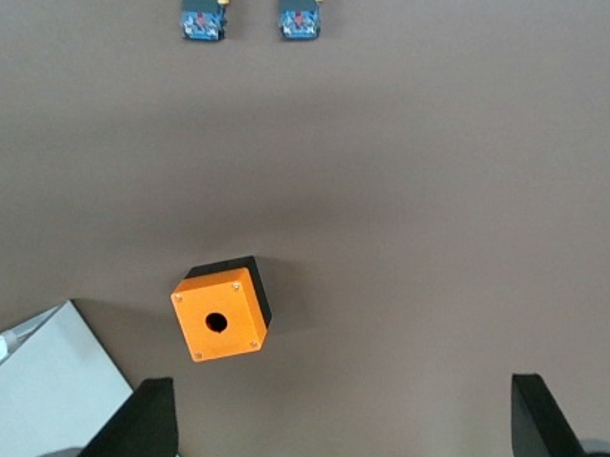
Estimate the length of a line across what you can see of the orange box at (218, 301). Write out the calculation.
Real size: about 9.7 cm
Opposite edges: (208, 265), (235, 354)
Apparent size = sqrt((235 - 208)^2 + (354 - 265)^2) = 93 px
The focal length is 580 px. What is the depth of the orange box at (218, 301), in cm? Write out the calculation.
Distance from the camera = focal length * real size / apparent size = 580 * 9.7 / 93 = 60.5 cm
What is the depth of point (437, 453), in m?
0.682
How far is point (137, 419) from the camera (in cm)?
12.7
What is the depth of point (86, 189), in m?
0.597
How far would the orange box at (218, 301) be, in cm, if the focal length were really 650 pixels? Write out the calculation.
Distance from the camera = focal length * real size / apparent size = 650 * 9.7 / 93 = 67.8 cm
